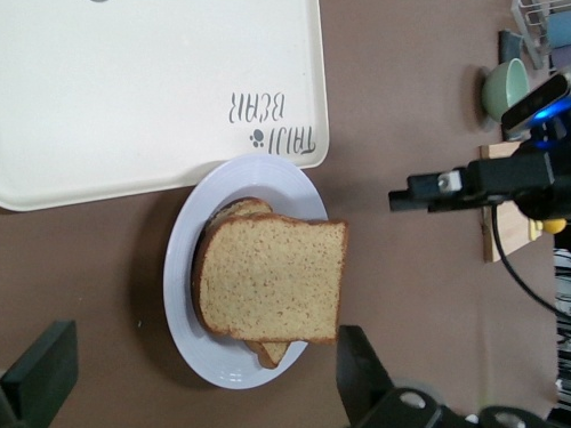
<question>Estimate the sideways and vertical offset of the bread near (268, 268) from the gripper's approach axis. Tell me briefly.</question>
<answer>Move 3.9 cm right and 3.3 cm down.</answer>
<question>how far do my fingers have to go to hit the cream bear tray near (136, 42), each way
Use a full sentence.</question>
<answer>For the tool tip to get to the cream bear tray near (136, 42), move it 7.3 cm left, 16.0 cm up and 22.1 cm forward.</answer>
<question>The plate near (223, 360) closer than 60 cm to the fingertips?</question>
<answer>yes</answer>
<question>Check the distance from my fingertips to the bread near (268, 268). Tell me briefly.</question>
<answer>The bread near (268, 268) lies roughly 22.6 cm from the fingertips.</answer>
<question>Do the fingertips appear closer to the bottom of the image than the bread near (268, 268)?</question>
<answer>Yes.</answer>
